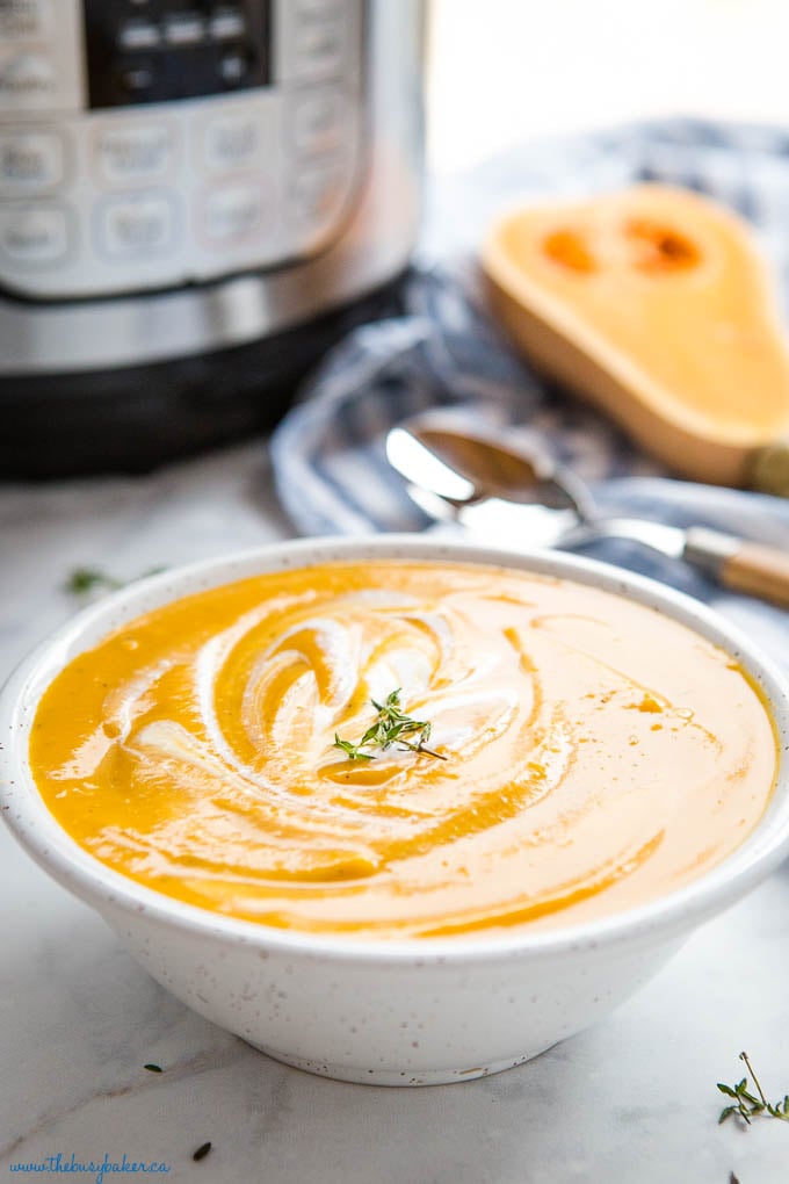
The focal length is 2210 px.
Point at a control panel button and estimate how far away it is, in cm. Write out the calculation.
Pixel: (136, 226)
Endpoints: (99, 235), (174, 218)
Apparent span = √((174 − 99)² + (235 − 218)²) = 77 px
Real span ≈ 2.3 cm
Distance from the camera = focal length × real span / apparent span = 2210 × 2.3 / 77 = 66.0 cm
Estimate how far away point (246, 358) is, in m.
0.700
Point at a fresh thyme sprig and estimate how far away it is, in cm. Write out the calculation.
Pixel: (390, 731)
Endpoints: (335, 741), (431, 726)
Apparent span = √((431 − 335)² + (741 − 726)²) = 97 px
Real span ≈ 2.0 cm
Distance from the camera = focal length × real span / apparent span = 2210 × 2.0 / 97 = 45.6 cm
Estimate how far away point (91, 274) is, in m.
0.651
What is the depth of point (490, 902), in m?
0.421
